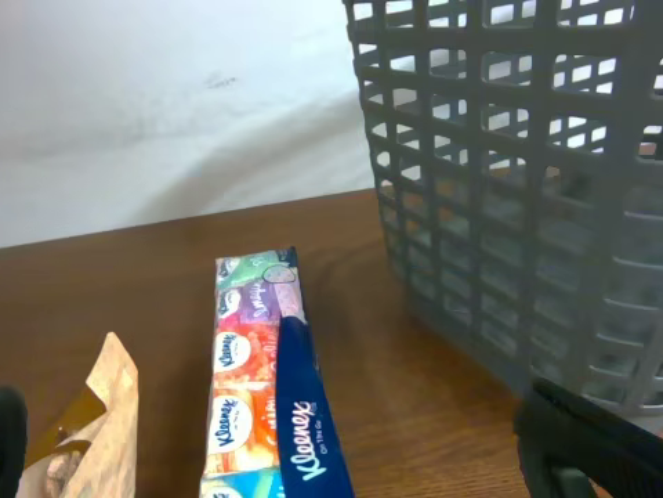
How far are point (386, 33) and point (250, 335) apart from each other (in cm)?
19.9

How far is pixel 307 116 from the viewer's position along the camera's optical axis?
0.57 metres

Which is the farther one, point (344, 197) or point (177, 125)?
point (344, 197)

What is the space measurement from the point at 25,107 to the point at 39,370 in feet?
1.09

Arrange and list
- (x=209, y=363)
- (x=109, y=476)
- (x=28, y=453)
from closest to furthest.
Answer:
(x=109, y=476), (x=28, y=453), (x=209, y=363)

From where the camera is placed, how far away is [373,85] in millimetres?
281

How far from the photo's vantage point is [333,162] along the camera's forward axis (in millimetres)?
608

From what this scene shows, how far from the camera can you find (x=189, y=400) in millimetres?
327

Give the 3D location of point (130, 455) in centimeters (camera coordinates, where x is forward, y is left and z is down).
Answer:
(23.7, 11.1, 11.4)

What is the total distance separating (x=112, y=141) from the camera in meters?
0.55

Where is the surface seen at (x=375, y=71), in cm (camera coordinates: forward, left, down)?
(27.4, -2.6, -10.7)

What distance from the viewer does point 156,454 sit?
288mm

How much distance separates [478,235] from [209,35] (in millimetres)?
409

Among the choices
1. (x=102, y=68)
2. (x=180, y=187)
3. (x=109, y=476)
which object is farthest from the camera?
(x=180, y=187)

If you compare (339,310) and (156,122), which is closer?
(339,310)

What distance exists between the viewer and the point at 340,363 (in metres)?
0.35

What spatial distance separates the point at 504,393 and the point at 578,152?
0.19 meters

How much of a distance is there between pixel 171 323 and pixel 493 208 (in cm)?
30.1

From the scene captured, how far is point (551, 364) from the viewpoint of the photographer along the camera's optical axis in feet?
0.84

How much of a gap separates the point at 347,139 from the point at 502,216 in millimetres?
376

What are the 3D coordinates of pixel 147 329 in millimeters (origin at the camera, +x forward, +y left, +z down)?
(406, 173, 76)

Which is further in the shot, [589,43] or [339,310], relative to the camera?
[339,310]

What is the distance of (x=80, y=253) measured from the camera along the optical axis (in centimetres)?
55.2
